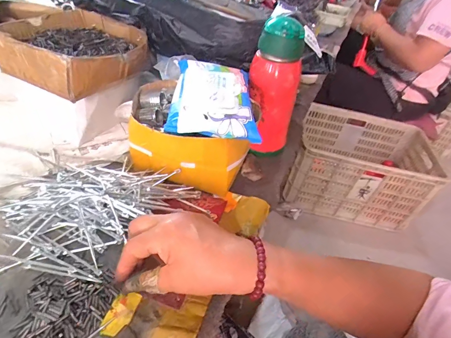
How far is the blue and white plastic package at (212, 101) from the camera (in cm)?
41.7
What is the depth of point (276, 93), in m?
0.45
